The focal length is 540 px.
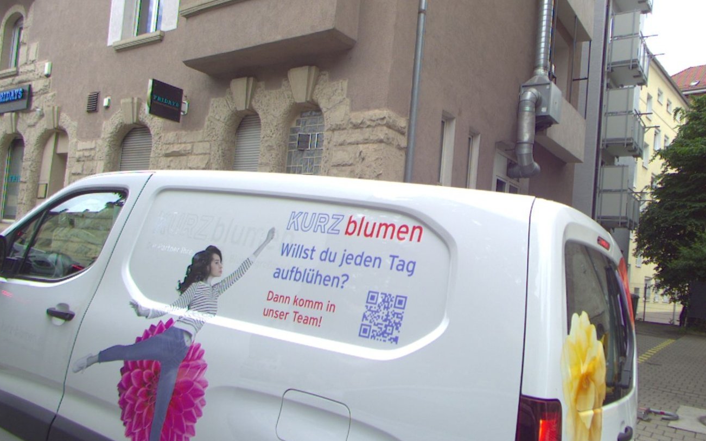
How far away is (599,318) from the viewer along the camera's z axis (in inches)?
69.5

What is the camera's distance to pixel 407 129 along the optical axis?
26.3 ft

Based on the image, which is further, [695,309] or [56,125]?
[695,309]

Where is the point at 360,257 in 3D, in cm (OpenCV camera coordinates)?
(3, 12, 175)

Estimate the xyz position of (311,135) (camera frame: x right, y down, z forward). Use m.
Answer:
(-0.63, -1.31, 8.89)

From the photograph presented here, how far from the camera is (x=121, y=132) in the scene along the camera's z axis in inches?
488

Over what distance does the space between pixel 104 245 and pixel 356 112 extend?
5764 millimetres

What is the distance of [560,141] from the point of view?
12.3 meters

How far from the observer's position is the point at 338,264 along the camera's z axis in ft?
6.31

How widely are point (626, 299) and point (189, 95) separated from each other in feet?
33.0

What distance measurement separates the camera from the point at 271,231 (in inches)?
86.3

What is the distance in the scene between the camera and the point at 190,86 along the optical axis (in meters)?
10.8

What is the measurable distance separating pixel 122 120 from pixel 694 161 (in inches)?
790

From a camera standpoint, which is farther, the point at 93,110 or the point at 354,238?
the point at 93,110

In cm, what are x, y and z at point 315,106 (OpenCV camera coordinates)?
(-58, -176, 888)

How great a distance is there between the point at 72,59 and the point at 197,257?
1348cm

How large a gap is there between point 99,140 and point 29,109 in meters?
3.65

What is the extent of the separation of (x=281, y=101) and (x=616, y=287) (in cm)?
773

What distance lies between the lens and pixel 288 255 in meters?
2.05

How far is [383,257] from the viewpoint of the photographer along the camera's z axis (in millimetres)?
1692

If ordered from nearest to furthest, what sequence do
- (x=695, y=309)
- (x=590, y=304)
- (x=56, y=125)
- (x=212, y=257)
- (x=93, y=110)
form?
(x=590, y=304) < (x=212, y=257) < (x=93, y=110) < (x=56, y=125) < (x=695, y=309)

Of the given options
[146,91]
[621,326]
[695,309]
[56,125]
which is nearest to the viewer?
[621,326]

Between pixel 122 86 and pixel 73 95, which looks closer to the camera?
pixel 122 86
